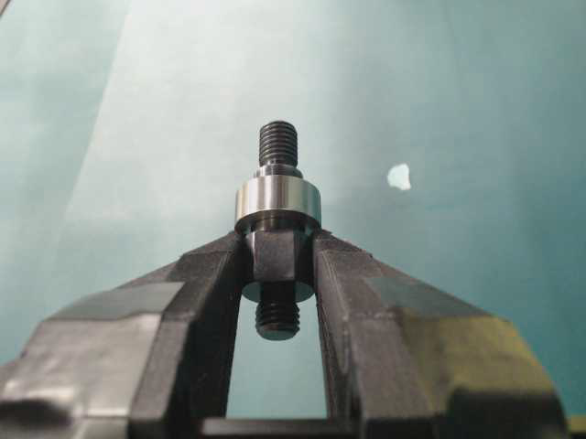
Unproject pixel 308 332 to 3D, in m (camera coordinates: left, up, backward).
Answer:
(-0.008, -0.045, -0.255)

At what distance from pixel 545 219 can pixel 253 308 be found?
0.14 m

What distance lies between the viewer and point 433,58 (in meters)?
0.33

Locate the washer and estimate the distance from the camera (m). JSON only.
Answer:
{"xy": [277, 203], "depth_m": 0.157}

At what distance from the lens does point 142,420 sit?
0.07 m

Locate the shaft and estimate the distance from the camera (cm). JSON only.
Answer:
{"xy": [277, 141], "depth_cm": 16.9}

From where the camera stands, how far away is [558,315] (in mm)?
245

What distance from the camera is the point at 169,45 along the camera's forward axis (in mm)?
361

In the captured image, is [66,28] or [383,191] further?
[66,28]

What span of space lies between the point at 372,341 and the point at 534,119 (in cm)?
26.2

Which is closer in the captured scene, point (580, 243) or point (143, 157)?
point (580, 243)

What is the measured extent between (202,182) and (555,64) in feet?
0.66

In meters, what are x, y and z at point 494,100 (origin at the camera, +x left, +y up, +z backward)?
(-0.108, 0.067, -0.312)

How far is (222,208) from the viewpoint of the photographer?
11.57 inches

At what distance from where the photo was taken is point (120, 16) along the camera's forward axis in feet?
1.25

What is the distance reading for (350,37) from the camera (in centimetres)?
34.8

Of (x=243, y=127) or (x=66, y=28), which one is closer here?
(x=243, y=127)

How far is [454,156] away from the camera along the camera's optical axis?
0.30 metres
